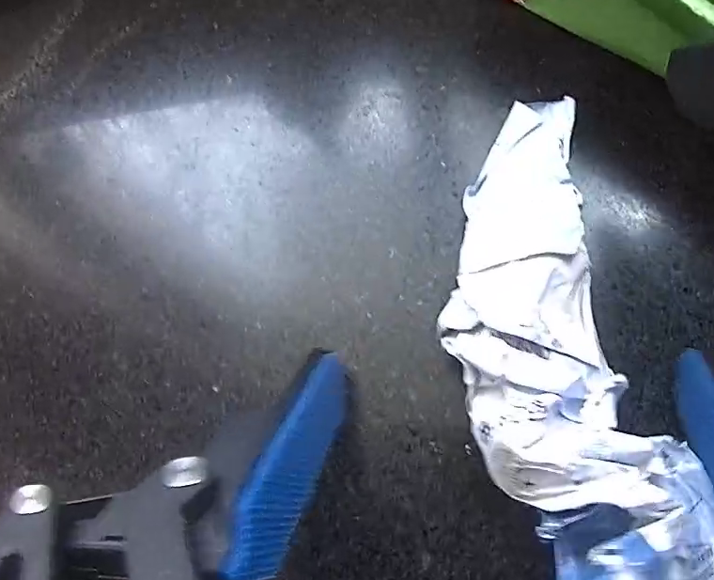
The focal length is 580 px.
Query: How far off is the crumpled white-and-blue wrapper located at (558, 378) from the spot at pixel (483, 346)?
Result: 0.015 meters
Query: How far is the spot at pixel (206, 195) from where the picture was taken?
Result: 0.155 meters
Query: Say whether the spot at pixel (278, 379) is located less than 0.2 meters from the camera that shot this. Write 1 for yes and 0 for no.
Result: 1
Query: From the camera, how far is the crumpled white-and-blue wrapper located at (558, 378)?
Result: 0.099 meters
Query: Say the depth of the spot at pixel (447, 315).
Result: 0.115 meters
